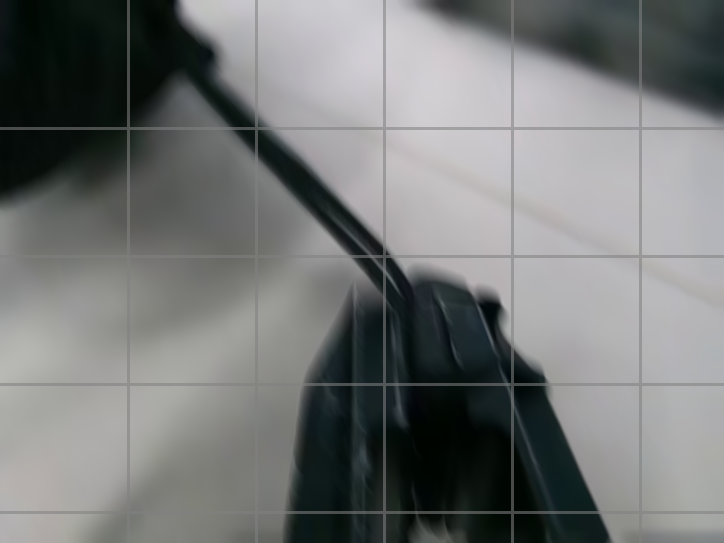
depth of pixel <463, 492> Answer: Maybe 61 millimetres.
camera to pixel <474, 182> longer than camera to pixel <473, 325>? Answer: Yes.
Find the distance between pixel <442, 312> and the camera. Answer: Looks like 71 millimetres.
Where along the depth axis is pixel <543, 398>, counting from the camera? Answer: 61 millimetres from the camera.
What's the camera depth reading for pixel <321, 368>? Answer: It's roughly 64 millimetres from the lens.
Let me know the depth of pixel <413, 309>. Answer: The camera is 72 millimetres from pixel <413, 309>.
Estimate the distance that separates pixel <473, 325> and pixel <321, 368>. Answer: Best guess: 24 millimetres.
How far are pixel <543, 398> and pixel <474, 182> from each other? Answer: 125 millimetres or so.
